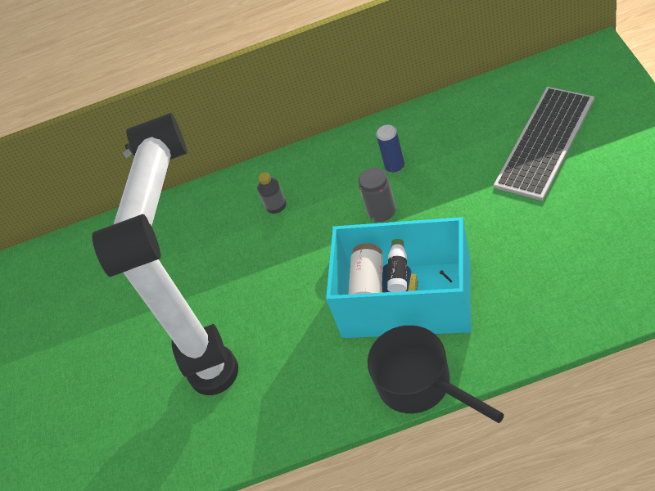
**So how far away from us is pixel (435,272) in this picture?
1) 3.5 feet
2) 7.4 feet**
2

**Report the depth value at pixel (369,335).
1) 10.4 feet
2) 7.2 feet**
2

**What's the depth to pixel (430,426)?
1) 13.9 feet
2) 9.2 feet
3) 21.0 feet
4) 6.1 feet**
2

**does the bottle near (397,267) exceed 9.8 feet in distance from the camera
1) No
2) Yes**
1

